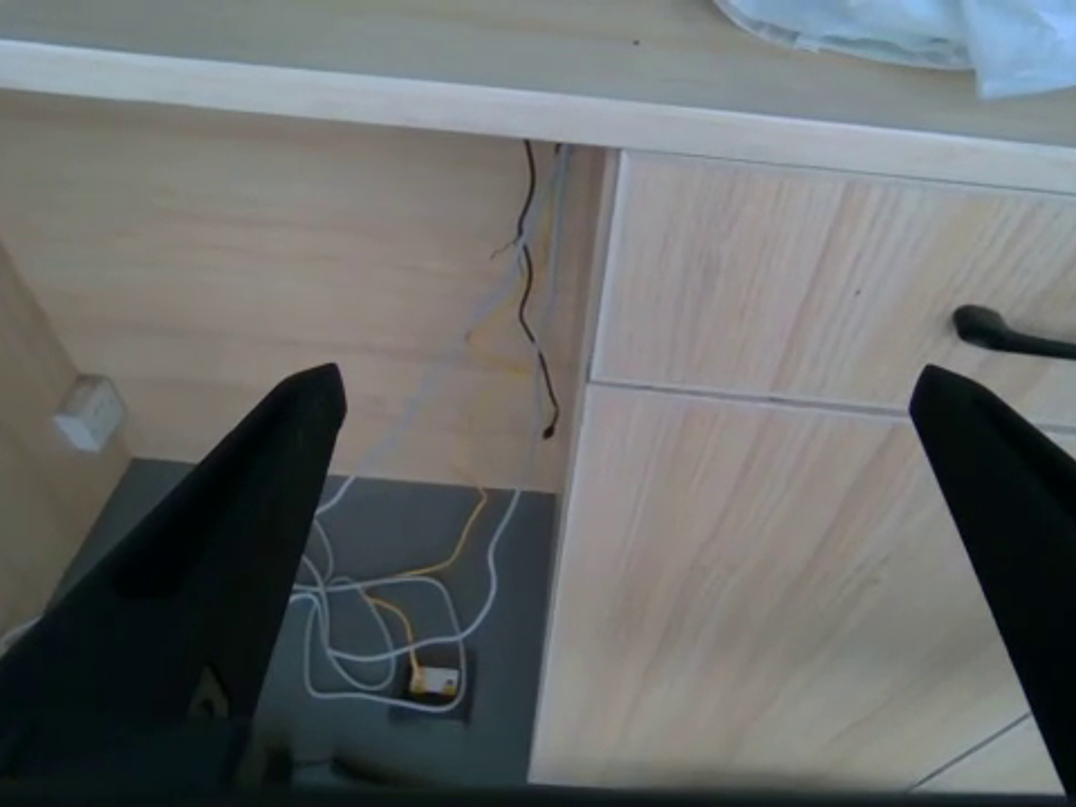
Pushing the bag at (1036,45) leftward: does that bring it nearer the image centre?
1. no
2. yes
2
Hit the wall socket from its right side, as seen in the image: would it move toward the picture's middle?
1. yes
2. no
2
